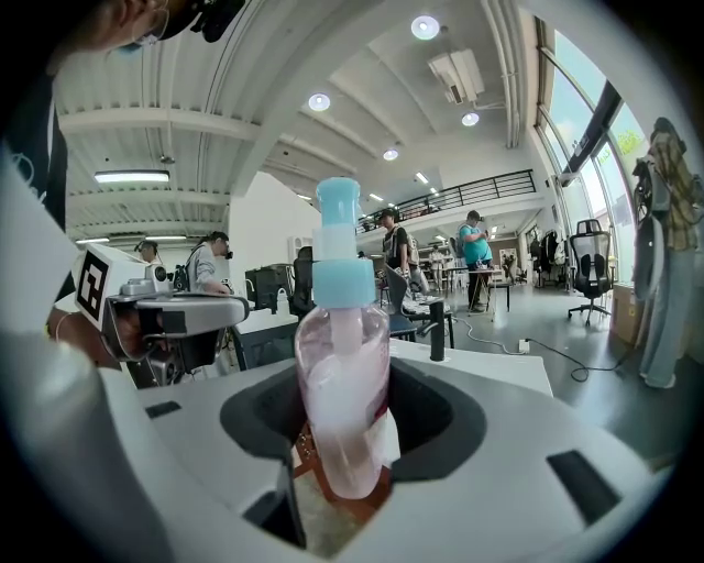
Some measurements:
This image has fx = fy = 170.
Q: What is the true 3D distance from the spot at pixel (337,125) to the spot at pixel (268,334), in m?
A: 6.29
Q: Estimate the true distance between the spot at pixel (241,187) and the spot at pixel (455,340). I need it in m.
A: 3.50
Q: If you measured straight from the spot at pixel (471,189) to the spot at pixel (501,305) with a ruler, what would you get, in m?
A: 4.29
Q: Which one's nearer, the spot at pixel (337,125) or the spot at pixel (433,166)?
A: spot at pixel (337,125)
Q: What is the depth value of the spot at pixel (501,305), in m?
A: 2.25
Q: Is the spot at pixel (268,334) more than 0.5 m from where the picture was taken? (Y/N)
A: Y
Q: In this picture, how far from the camera is the spot at pixel (455,340), in m?
A: 1.43
Q: Looking at this photo, what's the depth of the spot at pixel (471,189), in m?
A: 4.41
